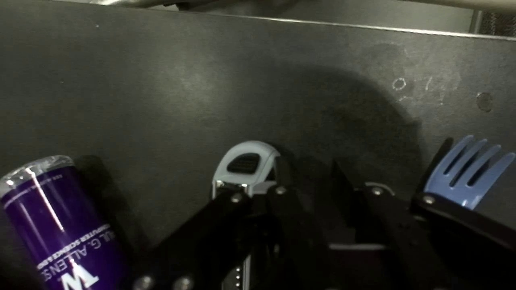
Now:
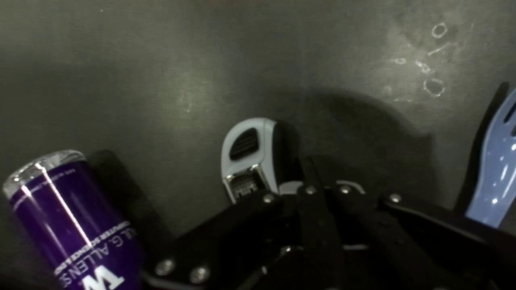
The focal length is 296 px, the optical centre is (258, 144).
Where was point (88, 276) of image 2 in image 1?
[66, 274]
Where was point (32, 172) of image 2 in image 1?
[22, 176]
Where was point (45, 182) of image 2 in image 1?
[33, 186]
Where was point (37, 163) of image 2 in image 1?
[27, 168]
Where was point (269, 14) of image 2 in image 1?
[251, 50]
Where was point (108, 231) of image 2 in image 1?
[88, 234]
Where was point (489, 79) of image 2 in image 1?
[439, 135]
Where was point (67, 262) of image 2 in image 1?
[49, 259]
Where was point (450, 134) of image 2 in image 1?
[400, 179]
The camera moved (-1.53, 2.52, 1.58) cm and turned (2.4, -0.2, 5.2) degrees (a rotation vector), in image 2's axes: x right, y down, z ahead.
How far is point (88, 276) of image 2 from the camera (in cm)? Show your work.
Same point in image 1: (66, 274)
Lens distortion: small
With the camera's turn undone = (66, 274) rotated by (-2.4, 0.2, -5.2) degrees = (77, 306)
Disparity in y = 306 - 276 = 30 px
Pixels from centre = 306 - 144 = 162 px
Depth = (focal length * move down - pixels from centre * move ahead) / disparity = (296 * 2.52 - 162 * 1.58) / 30 = (745.92 - 255.96) / 30 = 489.96 / 30 = 16.3 cm
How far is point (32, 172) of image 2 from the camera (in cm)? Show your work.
Same point in image 1: (22, 176)
Lens distortion: small
With the camera's turn undone = (22, 176) rotated by (-2.4, 0.2, -5.2) degrees = (27, 210)
Disparity in y = 210 - 172 = 38 px
Pixels from centre = 210 - 144 = 66 px
Depth = (focal length * move down - pixels from centre * move ahead) / disparity = (296 * 2.52 - 66 * 1.58) / 38 = (745.92 - 104.28) / 38 = 641.64 / 38 = 16.9 cm
